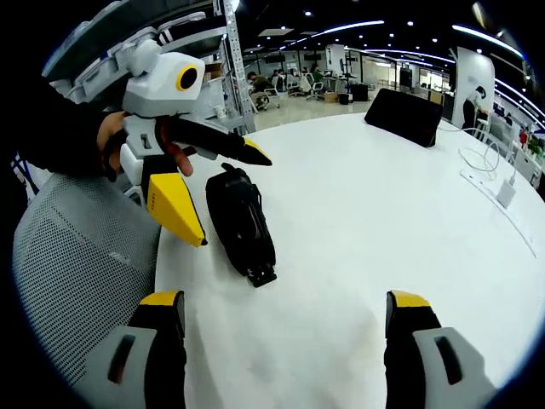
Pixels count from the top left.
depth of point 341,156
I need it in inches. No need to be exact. 13 inches
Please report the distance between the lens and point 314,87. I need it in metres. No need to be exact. 3.80 metres
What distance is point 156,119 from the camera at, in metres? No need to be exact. 0.13 metres
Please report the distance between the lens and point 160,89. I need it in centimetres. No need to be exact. 10 centimetres
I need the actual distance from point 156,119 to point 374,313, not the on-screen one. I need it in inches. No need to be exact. 11 inches
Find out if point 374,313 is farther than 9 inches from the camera Nope
